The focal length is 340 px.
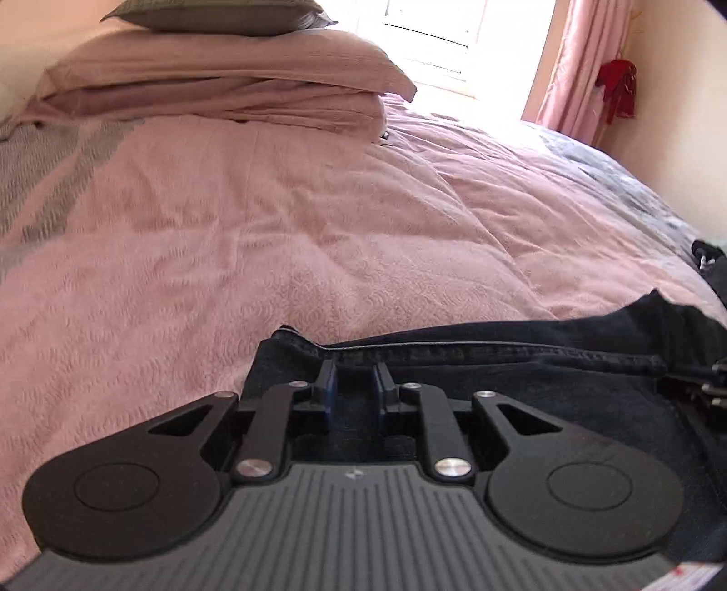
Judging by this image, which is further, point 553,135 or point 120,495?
point 553,135

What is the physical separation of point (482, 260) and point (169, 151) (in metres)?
0.390

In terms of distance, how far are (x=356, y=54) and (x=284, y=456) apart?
0.618m

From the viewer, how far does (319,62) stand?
474 mm

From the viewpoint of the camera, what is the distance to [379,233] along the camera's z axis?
1.011 ft

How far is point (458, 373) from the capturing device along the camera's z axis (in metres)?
0.177

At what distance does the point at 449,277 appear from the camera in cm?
27.2

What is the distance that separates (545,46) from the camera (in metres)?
1.391

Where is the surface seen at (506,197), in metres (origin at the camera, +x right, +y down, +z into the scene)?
(0.208, -0.142, 0.437)

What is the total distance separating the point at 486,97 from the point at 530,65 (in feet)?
1.722

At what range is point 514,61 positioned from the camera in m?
1.686

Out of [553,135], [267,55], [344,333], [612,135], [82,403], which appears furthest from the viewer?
[612,135]

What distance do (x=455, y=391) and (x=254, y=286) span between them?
145 mm

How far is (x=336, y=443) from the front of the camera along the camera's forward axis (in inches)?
5.53

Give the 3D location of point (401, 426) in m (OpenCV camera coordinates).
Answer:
(0.013, 0.038, 0.097)

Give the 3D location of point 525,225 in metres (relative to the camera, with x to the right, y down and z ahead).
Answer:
(0.212, -0.093, 0.393)

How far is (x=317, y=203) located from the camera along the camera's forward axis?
0.324m

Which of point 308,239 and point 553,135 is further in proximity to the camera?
point 553,135

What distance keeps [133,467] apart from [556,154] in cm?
123.0

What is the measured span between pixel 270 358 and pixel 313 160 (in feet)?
1.011

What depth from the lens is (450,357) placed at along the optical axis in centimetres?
18.3

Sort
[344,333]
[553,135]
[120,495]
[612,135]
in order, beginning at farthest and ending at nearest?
1. [612,135]
2. [553,135]
3. [344,333]
4. [120,495]
